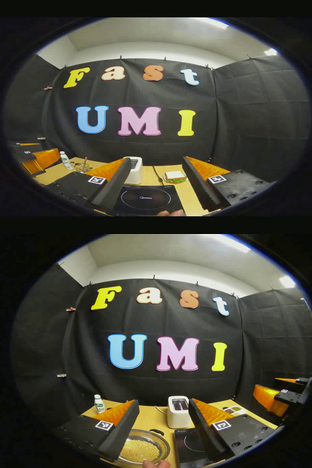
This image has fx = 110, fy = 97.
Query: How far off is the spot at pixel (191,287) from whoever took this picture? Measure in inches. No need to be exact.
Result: 34 inches
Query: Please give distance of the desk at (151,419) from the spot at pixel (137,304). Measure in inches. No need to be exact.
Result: 41 inches
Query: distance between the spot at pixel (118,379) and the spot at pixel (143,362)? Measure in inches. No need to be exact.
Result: 11 inches
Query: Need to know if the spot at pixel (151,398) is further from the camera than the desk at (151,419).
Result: yep
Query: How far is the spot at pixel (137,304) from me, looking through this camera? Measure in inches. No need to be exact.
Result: 34 inches
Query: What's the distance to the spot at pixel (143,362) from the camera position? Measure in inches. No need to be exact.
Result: 34 inches
